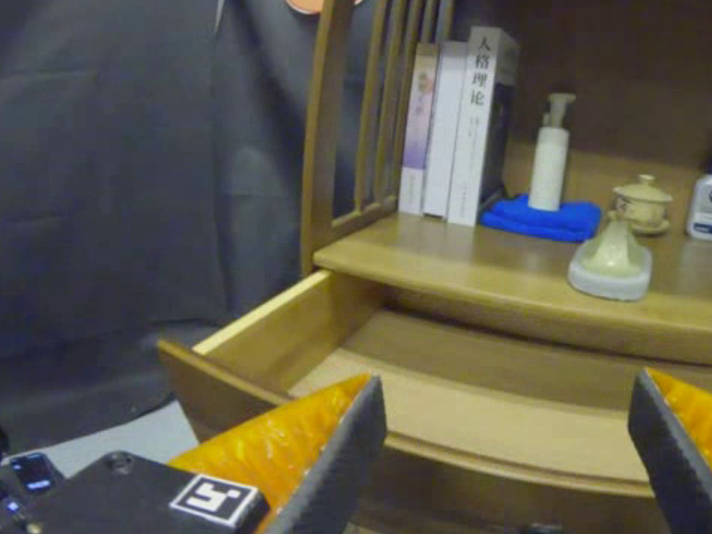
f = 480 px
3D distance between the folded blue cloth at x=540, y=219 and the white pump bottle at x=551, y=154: 5 inches
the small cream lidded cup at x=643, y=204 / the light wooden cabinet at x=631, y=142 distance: 5 inches
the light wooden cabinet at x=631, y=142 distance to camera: 22 inches
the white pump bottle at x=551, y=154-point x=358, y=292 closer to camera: Point x=358, y=292
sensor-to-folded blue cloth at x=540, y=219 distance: 21 inches
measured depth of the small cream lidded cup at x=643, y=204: 20 inches
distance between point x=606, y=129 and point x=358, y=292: 17 inches
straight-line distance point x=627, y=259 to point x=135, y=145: 40 inches
